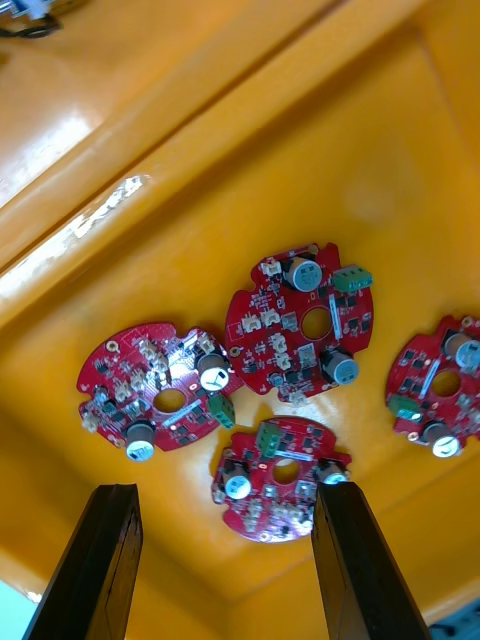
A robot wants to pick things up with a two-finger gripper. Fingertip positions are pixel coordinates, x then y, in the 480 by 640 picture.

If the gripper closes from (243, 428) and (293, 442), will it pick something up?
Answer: Yes

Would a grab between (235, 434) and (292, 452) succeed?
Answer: Yes

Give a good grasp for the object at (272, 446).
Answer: [[247, 428], [288, 445]]

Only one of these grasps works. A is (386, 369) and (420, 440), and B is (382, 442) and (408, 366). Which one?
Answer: B

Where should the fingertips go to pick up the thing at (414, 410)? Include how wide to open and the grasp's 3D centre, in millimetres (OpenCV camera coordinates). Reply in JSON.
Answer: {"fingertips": [[397, 428], [409, 384]], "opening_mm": 32, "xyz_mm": [110, 62, 249]}

